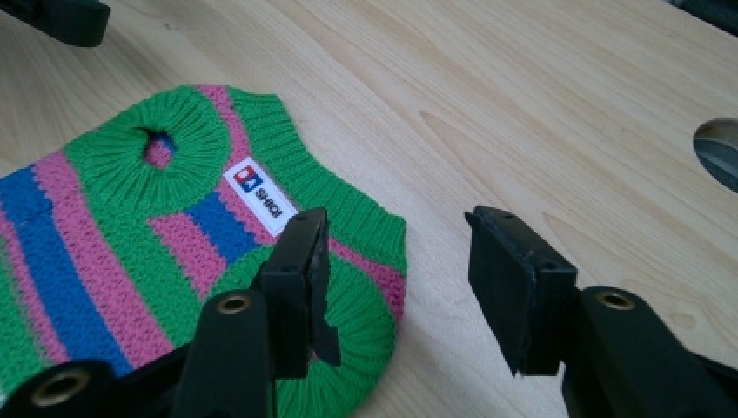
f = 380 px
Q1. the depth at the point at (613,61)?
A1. 20.9 centimeters

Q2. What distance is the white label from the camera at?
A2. 15.9 centimeters

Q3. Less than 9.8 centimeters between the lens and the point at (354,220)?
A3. no

